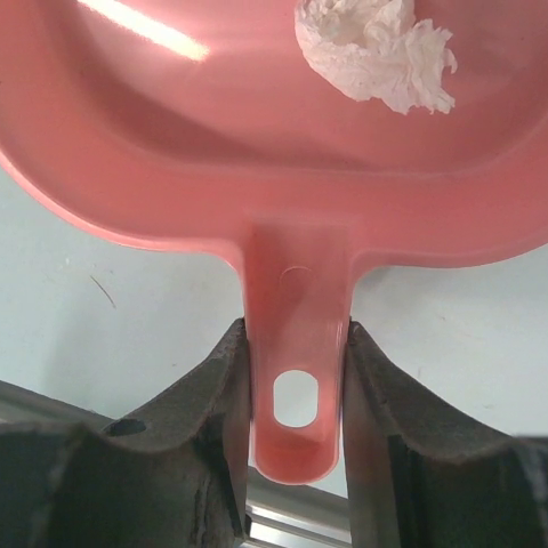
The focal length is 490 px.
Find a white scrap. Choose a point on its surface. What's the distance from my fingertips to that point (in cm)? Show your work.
Where the fingertips would meet: at (299, 330), depth ≈ 14.9 cm
White scrap: at (376, 51), depth ≈ 11.2 cm
Ahead = object depth - fingertip depth = 11.2 - 14.9 = -3.7 cm
Right of the fingertips ≈ 1.8 cm
Down from the fingertips ≈ -6.8 cm
Total distance = √(ahead² + right² + down²) = √((-3.7)² + 1.8² + (-6.8)²) = 7.9 cm
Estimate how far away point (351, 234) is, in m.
0.12
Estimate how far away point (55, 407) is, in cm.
22.4
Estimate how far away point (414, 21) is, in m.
0.11
